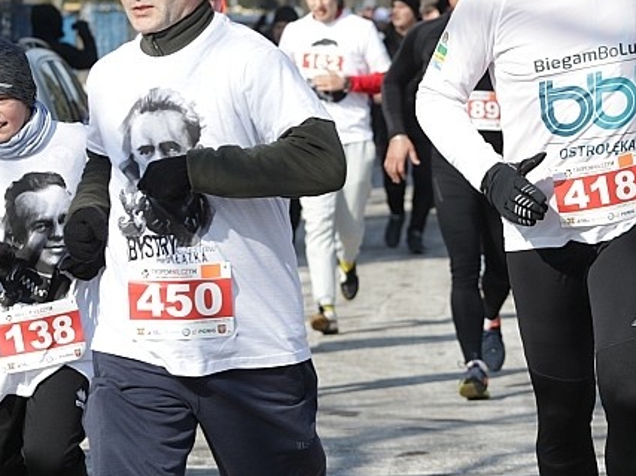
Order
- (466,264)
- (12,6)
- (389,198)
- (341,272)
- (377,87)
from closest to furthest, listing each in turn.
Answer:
(466,264) → (377,87) → (341,272) → (389,198) → (12,6)

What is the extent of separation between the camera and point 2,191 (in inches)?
279

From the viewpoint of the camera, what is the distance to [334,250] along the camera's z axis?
552 inches

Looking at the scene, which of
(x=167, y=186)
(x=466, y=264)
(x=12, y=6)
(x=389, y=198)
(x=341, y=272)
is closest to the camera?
(x=167, y=186)

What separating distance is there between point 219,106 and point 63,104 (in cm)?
993

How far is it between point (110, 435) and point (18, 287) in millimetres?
1748

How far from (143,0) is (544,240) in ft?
5.12

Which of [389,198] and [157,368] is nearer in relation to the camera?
[157,368]

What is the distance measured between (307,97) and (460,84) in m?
1.37

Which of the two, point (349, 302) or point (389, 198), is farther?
point (389, 198)

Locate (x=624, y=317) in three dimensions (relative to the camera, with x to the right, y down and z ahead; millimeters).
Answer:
(779, 202, 6397)

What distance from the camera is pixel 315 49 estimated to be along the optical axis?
46.9 ft

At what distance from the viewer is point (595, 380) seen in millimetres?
6596

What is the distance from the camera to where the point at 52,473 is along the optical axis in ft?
22.7

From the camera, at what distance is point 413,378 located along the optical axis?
12.6 meters

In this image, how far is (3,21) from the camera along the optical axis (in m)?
44.4

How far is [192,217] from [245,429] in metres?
0.46

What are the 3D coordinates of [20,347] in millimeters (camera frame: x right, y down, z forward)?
(-819, 301, 6959)

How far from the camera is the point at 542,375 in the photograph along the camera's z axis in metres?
6.57

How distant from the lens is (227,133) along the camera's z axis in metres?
5.38

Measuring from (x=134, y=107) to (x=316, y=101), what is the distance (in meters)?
0.39

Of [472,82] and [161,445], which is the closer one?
[161,445]

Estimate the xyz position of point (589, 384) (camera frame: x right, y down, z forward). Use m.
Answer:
(0.71, 0.38, 6.58)
